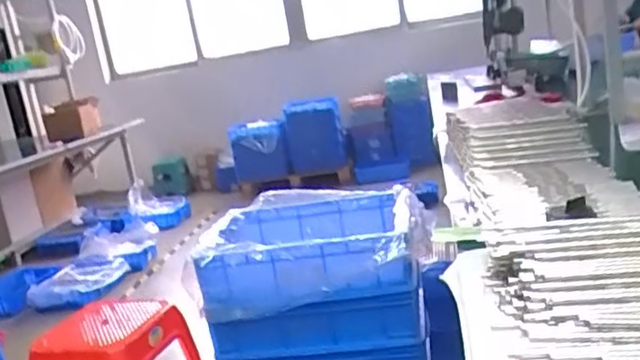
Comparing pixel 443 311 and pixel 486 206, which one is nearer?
pixel 486 206

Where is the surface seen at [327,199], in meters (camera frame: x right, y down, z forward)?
(0.017, 0.044, 1.410)

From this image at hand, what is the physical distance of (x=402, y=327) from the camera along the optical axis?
1134 millimetres

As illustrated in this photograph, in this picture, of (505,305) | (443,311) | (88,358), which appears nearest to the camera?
(505,305)

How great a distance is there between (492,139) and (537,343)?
81.7 cm

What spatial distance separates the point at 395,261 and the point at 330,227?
1.200 ft

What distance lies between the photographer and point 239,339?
118.4 cm

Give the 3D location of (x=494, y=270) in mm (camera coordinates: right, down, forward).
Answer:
(213, 110, 763)

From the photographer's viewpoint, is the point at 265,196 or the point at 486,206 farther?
the point at 265,196

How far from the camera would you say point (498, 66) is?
2374mm

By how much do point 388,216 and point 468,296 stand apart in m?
0.58

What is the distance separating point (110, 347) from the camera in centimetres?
145.7

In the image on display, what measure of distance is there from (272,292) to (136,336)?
52.8 centimetres

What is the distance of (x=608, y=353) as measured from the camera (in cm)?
54.1

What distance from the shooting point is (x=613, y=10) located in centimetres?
196.1

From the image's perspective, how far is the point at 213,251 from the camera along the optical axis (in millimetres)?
1169

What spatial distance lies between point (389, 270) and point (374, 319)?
0.11 meters

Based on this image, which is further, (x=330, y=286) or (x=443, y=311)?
(x=443, y=311)

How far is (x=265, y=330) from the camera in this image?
1181mm

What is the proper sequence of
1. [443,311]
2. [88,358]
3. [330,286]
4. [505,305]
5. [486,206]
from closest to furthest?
[505,305] < [486,206] < [330,286] < [88,358] < [443,311]

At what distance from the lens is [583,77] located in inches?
89.80

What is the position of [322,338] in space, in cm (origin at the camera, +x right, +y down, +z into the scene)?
(0.4, 29.7, 116.6)

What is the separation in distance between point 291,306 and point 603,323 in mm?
678
